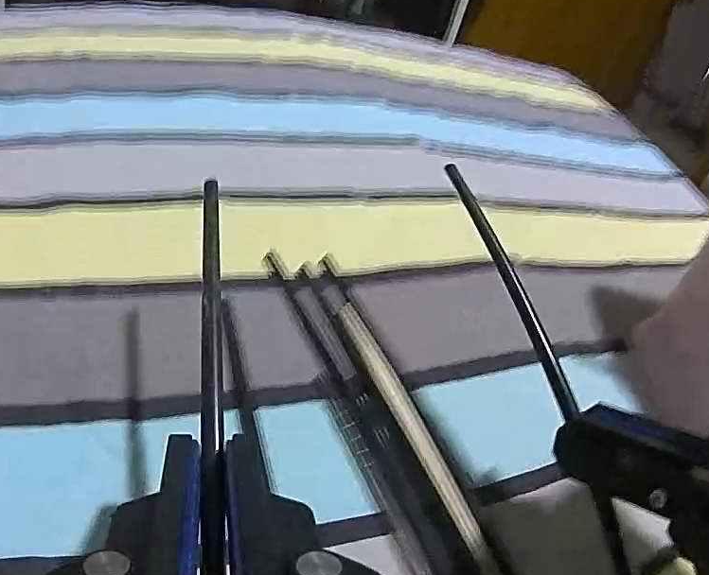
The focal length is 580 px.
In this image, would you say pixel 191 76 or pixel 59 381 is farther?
pixel 191 76

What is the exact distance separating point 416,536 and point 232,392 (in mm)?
77

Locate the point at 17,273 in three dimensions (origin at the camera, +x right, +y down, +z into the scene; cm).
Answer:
(-12.3, -0.6, 18.9)

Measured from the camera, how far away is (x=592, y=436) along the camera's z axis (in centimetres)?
15.5

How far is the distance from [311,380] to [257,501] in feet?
0.35

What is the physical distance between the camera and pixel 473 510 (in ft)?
0.61

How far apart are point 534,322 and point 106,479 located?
0.447 feet

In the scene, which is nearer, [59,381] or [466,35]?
[59,381]

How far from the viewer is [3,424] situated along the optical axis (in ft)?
0.49

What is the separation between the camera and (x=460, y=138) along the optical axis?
0.37 metres

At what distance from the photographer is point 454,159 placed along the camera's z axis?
34.9 cm

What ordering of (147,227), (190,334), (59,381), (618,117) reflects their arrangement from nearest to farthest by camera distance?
1. (59,381)
2. (190,334)
3. (147,227)
4. (618,117)

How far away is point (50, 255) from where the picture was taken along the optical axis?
0.20 m

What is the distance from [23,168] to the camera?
0.23 meters

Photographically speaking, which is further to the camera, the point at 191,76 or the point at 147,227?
the point at 191,76

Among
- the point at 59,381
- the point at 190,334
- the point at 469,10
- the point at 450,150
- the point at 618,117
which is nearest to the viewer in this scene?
the point at 59,381

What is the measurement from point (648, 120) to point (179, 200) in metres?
3.58

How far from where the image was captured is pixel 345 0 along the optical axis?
4.666 feet

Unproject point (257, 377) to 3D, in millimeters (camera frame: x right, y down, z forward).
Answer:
(-33, 31, 194)

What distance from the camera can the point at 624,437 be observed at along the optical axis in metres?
0.15

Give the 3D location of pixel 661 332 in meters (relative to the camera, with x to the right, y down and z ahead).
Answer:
(0.161, 0.021, 0.270)

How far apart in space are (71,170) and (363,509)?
19.1cm

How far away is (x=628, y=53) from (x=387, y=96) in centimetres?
176.4
